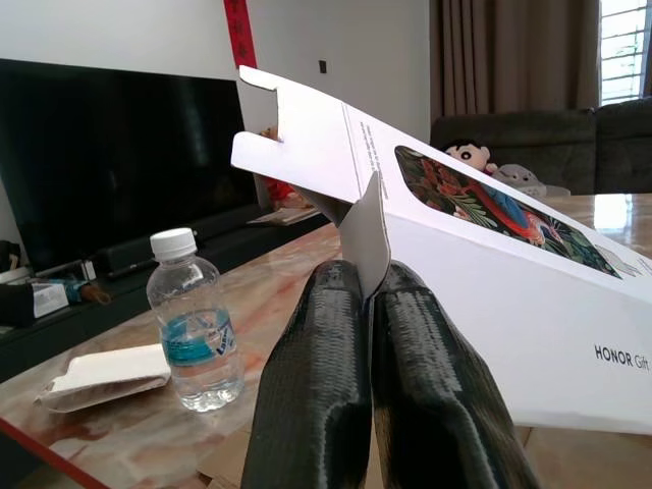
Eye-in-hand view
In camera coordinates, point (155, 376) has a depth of 33 cm.
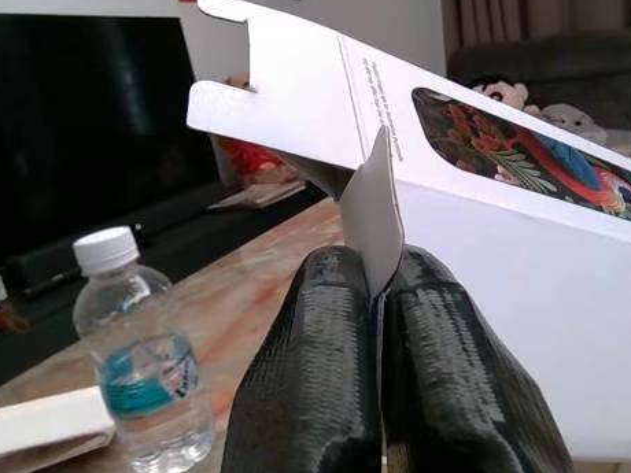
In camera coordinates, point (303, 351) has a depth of 6 cm.
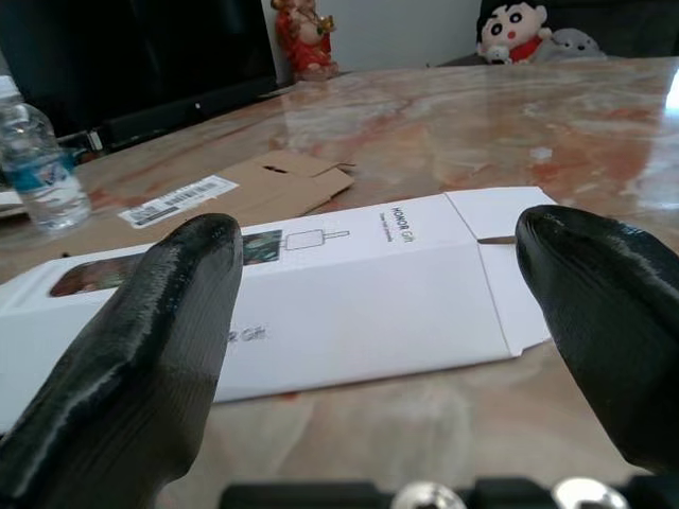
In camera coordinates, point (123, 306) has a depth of 6 cm.
